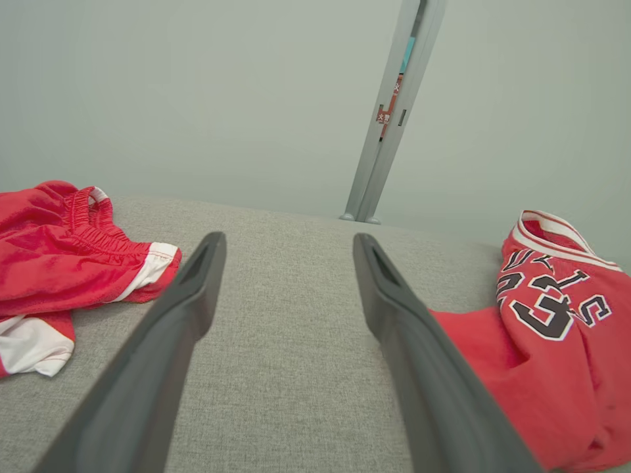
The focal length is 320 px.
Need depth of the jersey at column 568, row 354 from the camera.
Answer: 253 millimetres
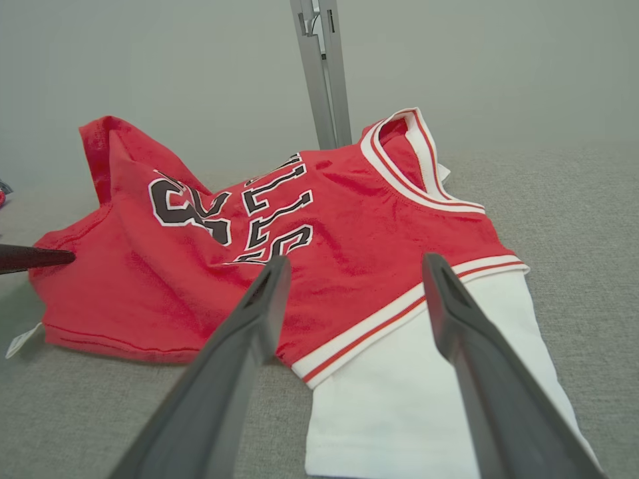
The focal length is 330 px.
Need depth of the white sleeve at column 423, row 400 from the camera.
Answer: 169 millimetres
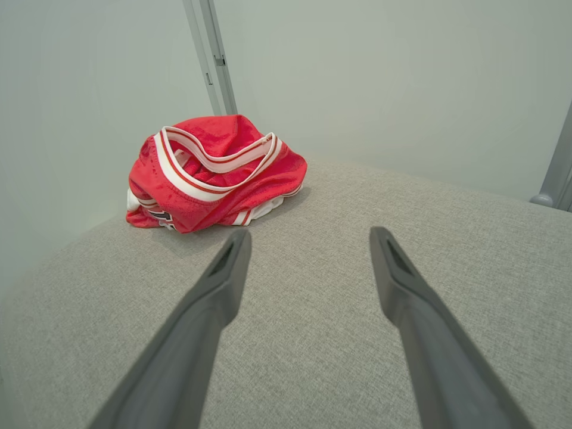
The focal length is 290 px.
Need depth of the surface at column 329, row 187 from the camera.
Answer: 407 millimetres
